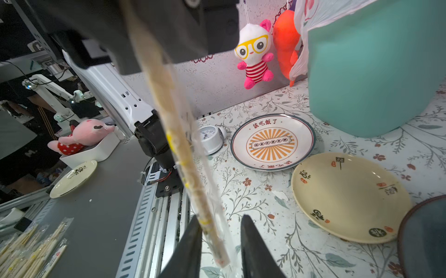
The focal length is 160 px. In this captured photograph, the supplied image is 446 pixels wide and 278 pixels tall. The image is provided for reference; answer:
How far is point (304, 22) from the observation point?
30.1 cm

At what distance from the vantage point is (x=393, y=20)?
0.676 ft

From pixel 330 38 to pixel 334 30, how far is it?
1.7 cm

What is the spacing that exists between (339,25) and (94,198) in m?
0.69

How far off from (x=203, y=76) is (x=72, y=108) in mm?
972

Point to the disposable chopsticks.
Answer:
(178,149)

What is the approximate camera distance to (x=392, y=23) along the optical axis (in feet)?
0.68

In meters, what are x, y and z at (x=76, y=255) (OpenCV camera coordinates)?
(-0.311, 0.239, 0.334)

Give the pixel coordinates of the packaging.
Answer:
(208, 196)

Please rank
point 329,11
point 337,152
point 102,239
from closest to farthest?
point 329,11 → point 337,152 → point 102,239

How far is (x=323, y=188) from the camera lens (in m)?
0.28

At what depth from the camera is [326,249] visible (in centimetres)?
21.7

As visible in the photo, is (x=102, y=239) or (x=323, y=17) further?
(x=102, y=239)

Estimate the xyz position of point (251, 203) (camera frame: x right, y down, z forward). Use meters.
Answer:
(0.058, 0.121, 0.302)

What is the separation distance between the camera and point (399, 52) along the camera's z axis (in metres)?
0.22

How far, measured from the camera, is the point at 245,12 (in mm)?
523

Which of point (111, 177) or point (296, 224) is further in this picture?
point (111, 177)

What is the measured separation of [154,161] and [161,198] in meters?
0.16

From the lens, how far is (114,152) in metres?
0.64
